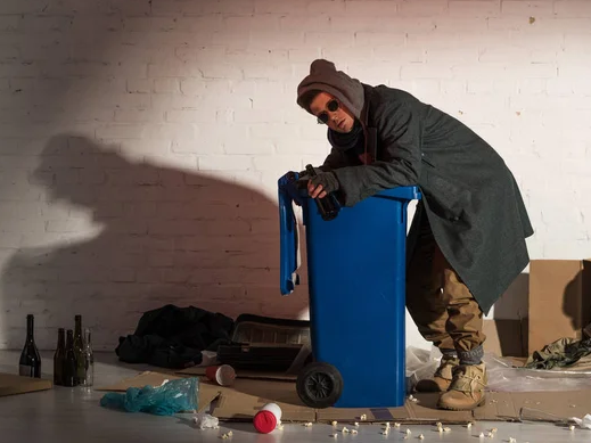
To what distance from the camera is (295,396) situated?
14.0ft

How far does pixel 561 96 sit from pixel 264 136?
1620 mm

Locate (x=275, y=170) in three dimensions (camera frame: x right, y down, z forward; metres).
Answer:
(-0.11, -0.28, 5.68)

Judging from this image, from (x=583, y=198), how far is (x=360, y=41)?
4.83ft

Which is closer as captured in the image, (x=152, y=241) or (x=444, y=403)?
(x=444, y=403)

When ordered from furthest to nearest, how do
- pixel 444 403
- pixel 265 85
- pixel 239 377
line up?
pixel 265 85
pixel 239 377
pixel 444 403

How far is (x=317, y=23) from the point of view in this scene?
561 centimetres

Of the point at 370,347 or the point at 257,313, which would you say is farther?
the point at 257,313

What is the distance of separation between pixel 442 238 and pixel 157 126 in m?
2.26

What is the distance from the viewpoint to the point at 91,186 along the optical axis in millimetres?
5779

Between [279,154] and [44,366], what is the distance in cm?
167

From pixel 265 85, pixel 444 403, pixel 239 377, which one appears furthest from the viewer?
pixel 265 85

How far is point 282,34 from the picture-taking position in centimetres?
563

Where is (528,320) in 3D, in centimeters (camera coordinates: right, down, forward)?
(123, 52, 544)

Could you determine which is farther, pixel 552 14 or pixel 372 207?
pixel 552 14

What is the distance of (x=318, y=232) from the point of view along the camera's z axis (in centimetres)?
406

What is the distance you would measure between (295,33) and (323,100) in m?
1.73

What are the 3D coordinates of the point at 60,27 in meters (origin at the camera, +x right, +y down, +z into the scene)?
(-1.31, -1.08, 5.77)

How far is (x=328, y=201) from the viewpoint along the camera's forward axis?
3.95 metres

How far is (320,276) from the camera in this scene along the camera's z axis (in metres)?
4.06

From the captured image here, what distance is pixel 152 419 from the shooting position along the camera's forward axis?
3.87m

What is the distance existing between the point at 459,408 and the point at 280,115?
2255mm

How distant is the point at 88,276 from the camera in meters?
5.78
